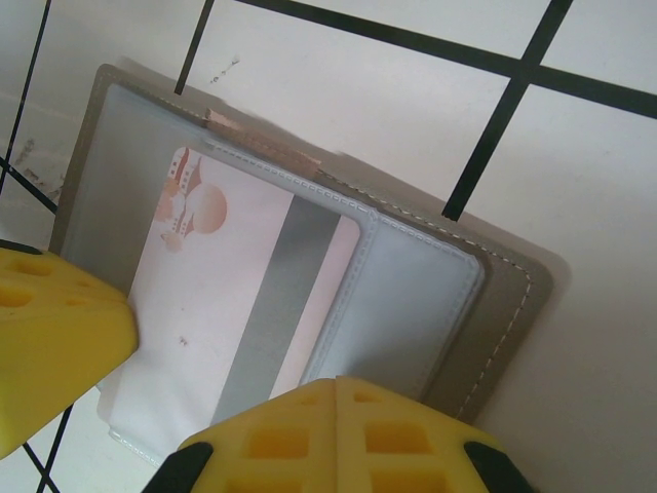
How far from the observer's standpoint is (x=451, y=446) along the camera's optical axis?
2.42 inches

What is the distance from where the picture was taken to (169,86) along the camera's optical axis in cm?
13.6

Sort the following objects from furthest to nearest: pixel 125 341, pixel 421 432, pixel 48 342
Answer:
pixel 125 341 > pixel 48 342 > pixel 421 432

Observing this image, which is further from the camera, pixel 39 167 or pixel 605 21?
pixel 39 167

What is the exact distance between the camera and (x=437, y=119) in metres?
0.091

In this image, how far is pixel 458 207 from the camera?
0.292 feet

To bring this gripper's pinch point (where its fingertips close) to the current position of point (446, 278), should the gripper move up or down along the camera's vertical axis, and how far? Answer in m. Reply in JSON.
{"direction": "up", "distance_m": 0.028}

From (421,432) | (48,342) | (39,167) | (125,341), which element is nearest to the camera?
(421,432)

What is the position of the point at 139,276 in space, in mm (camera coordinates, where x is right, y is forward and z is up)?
(-56, 119, -8)

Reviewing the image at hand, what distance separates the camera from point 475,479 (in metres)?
0.054

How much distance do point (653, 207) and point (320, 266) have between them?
65mm

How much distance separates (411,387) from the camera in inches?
3.50

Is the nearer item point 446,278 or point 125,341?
point 446,278

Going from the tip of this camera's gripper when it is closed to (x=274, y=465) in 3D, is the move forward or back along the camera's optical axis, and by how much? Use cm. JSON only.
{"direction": "back", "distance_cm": 3.5}

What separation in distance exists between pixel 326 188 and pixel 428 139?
2.6cm

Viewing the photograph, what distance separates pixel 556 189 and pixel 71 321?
0.113 metres

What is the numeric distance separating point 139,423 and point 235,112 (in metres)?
0.100

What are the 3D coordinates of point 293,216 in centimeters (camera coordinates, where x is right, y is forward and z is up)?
(-0.8, 9.7, 0.8)

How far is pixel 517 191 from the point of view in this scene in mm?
83

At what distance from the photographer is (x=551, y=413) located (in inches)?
3.11

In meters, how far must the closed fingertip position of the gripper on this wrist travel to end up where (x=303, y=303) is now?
0.024

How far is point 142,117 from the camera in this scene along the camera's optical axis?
125mm

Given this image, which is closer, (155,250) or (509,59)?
(509,59)

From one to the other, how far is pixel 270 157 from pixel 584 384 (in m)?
0.085

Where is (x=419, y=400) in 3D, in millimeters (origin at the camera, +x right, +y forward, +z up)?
(20, 88, -33)

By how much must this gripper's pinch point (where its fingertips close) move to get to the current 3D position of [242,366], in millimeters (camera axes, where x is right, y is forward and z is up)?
(-24, 11, 5)
